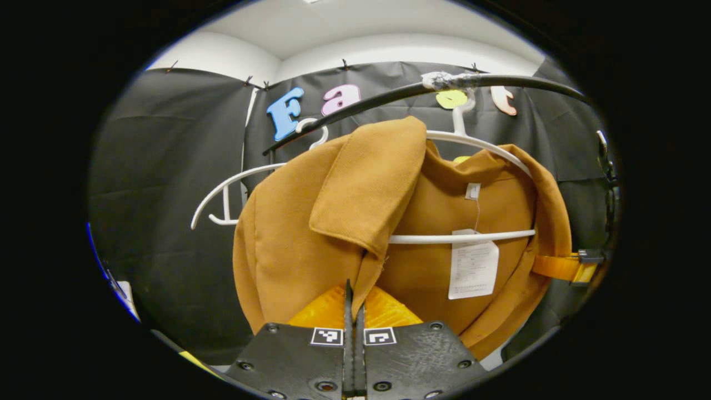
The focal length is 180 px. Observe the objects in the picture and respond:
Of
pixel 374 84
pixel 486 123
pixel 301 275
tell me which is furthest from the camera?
pixel 374 84

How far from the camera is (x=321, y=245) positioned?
111mm

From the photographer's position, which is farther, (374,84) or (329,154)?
(374,84)

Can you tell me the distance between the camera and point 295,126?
76.5 cm

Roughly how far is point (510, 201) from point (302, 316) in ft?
0.697

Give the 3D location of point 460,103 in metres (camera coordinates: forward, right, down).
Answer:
(0.594, 0.457, -0.515)

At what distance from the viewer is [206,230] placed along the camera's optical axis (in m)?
0.590

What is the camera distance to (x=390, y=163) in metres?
0.100

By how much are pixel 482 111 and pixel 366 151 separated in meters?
0.854

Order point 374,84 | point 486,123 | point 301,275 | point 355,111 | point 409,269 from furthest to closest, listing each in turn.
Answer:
point 374,84
point 486,123
point 355,111
point 409,269
point 301,275

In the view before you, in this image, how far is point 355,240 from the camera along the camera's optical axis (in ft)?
0.287

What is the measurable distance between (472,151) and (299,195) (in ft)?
2.523

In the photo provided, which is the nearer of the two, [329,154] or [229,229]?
[329,154]

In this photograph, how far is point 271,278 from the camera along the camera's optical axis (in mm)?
102

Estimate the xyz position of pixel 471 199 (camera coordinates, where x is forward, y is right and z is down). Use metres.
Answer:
(0.147, 0.107, -0.004)

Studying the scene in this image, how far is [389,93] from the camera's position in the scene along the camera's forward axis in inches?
6.42

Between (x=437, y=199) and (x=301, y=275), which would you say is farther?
(x=437, y=199)

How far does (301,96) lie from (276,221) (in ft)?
3.096

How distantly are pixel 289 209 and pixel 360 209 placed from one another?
48mm

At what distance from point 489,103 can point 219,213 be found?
1419 mm

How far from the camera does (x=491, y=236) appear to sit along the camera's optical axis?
13.6cm

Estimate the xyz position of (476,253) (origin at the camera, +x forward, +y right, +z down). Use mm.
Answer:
(145, 117, 56)

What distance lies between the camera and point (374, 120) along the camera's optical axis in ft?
2.324
